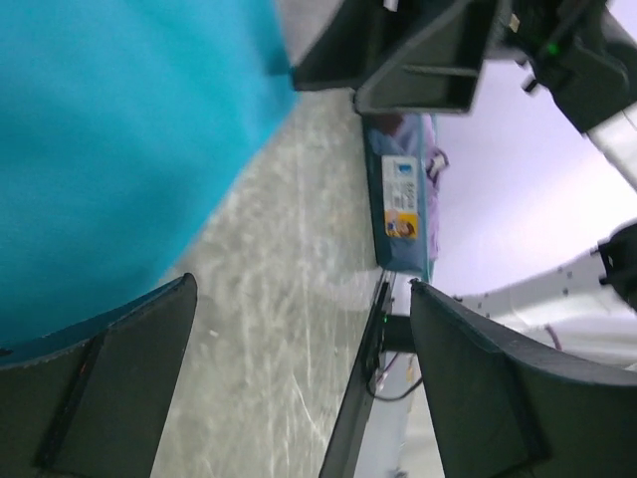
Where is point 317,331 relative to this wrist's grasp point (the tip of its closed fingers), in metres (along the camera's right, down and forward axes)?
(0.006, 0.071, 0.238)

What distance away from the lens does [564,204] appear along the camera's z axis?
72.1 centimetres

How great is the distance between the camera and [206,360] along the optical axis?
0.725ft

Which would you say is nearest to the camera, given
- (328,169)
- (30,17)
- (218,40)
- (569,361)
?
(569,361)

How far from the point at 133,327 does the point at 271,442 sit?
0.788 feet

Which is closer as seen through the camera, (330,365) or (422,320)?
(422,320)

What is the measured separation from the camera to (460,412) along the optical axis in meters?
0.096

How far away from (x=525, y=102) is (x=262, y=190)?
1.933ft

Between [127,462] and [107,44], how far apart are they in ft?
0.461

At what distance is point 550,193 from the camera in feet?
2.362

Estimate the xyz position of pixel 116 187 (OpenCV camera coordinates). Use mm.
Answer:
(-79, -21, 153)

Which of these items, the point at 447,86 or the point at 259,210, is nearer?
the point at 447,86

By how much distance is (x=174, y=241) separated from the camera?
187mm

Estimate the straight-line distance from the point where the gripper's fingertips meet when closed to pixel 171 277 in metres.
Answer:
0.079

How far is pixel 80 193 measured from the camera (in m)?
0.138

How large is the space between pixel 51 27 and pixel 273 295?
214 millimetres

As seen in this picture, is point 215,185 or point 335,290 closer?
point 215,185

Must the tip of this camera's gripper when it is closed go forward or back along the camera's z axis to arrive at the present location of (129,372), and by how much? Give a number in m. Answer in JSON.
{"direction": "back", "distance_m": 0.051}

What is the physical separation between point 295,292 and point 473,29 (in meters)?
0.230

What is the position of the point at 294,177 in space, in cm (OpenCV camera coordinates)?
(-2.0, -5.4, 33.3)

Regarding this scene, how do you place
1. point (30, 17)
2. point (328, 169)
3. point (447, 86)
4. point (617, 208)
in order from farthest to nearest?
point (617, 208), point (328, 169), point (447, 86), point (30, 17)

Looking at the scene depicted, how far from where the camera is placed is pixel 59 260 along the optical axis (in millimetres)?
131

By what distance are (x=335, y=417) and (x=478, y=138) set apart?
1.806ft

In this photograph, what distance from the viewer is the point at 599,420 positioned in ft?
0.166

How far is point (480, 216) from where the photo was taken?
788 millimetres

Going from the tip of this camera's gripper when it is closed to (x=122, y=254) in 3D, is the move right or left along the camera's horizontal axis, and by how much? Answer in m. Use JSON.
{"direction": "left", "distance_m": 0.073}

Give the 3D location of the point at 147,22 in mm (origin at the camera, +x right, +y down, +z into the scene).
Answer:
(-71, -92, 162)
